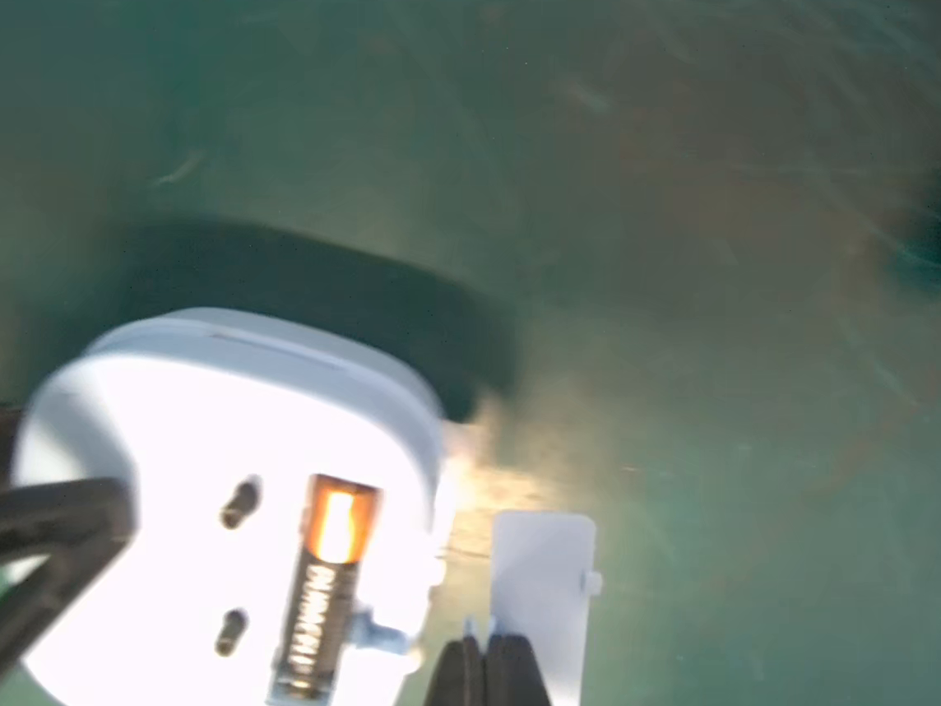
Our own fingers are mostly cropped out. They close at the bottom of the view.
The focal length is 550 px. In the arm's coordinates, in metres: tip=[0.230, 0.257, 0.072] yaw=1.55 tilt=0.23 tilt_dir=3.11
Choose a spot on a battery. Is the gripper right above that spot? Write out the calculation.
Battery: at (324, 580)
Where the gripper would land: (481, 496)
Gap right in the picture ~ -0.035 m
Gap up in the picture ~ 0.002 m
Picture right, in the arm's axes = (cos(yaw), sin(yaw)) = (cos(1.55), sin(1.55)) = (0.021, 1.000)
Picture up, in the arm's axes = (-sin(yaw), cos(yaw)) = (-1.000, 0.021)
Move = gap right * picture right + gap up * picture up = -0.035 * (0.021, 1.000) + 0.002 * (-1.000, 0.021) = (-0.003, -0.035) m
Target = tip + move = (0.230, 0.257) + (-0.003, -0.035) = (0.227, 0.222) m
Distance to move = sqrt((-0.003)**2 + (-0.035)**2) = 0.035 m
Lined up (within 0.02 m)? 0.035 >= 0.02, so no
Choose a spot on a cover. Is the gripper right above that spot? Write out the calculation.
Cover: at (545, 580)
Where the gripper would land: (481, 496)
Gap right in the picture ~ 0.009 m
Gap up in the picture ~ 0.016 m (measured in the arm's xy plane; from this camera angle, the point appears below the landing spot)
Picture right, in the arm's axes = (cos(yaw), sin(yaw)) = (cos(1.55), sin(1.55)) = (0.021, 1.000)
Picture up, in the arm's axes = (-sin(yaw), cos(yaw)) = (-1.000, 0.021)
Move = gap right * picture right + gap up * picture up = 0.009 * (0.021, 1.000) + 0.016 * (-1.000, 0.021) = (-0.016, 0.009) m
Target = tip + move = (0.230, 0.257) + (-0.016, 0.009) = (0.214, 0.266) m
Distance to move = sqrt((-0.016)**2 + 0.009**2) = 0.018 m
Lined up (within 0.02 m)? 0.018 < 0.02, so yes
